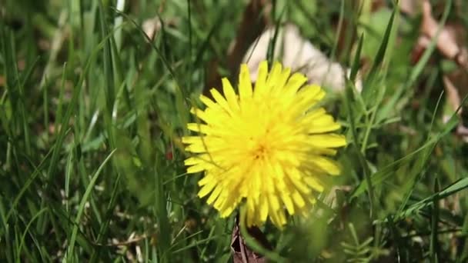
The yellow dandelion flower — how wide is it in reality?
Somewhere near 3.9 centimetres.

what is distance of the yellow dandelion flower to the camera
About 31.3 centimetres from the camera.

